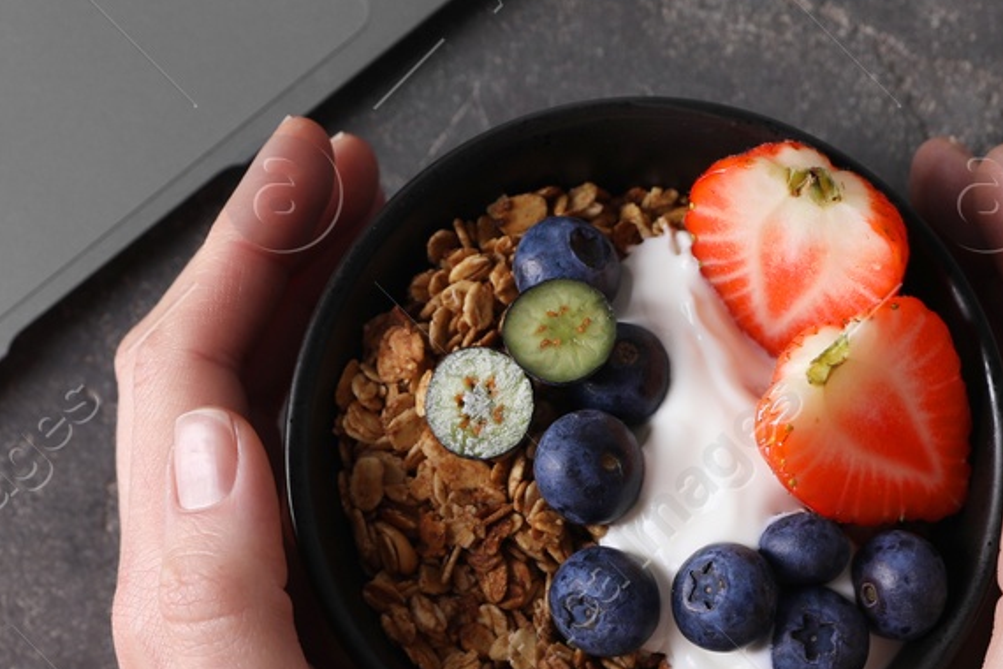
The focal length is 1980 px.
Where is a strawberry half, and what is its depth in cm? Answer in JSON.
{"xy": [870, 416], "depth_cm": 28.6}
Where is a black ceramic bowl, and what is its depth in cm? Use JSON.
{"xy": [616, 166], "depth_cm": 32.0}
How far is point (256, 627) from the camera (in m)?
0.308
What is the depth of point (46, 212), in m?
0.366
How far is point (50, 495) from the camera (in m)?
0.382
